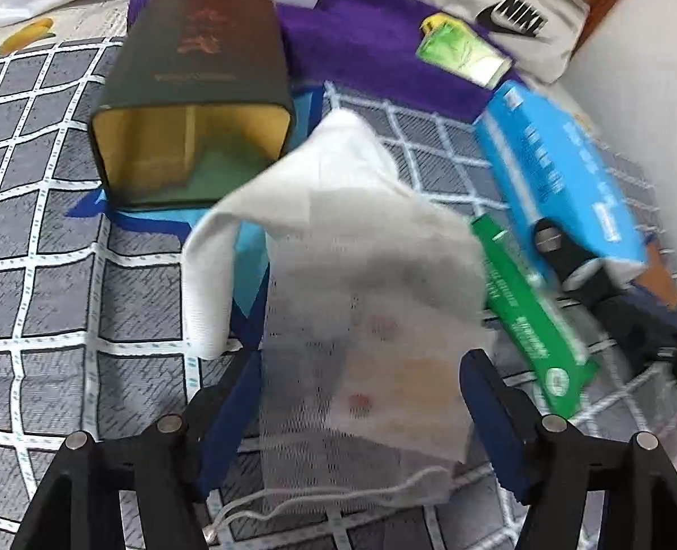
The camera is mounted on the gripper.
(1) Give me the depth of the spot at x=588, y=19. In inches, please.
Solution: 17.1in
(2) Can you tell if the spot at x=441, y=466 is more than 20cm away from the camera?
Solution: no
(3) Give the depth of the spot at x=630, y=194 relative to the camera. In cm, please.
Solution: 33.8cm
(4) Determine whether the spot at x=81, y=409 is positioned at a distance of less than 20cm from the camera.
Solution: yes
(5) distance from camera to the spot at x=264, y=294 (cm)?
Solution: 14.0cm
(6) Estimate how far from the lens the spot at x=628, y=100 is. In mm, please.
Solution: 441mm
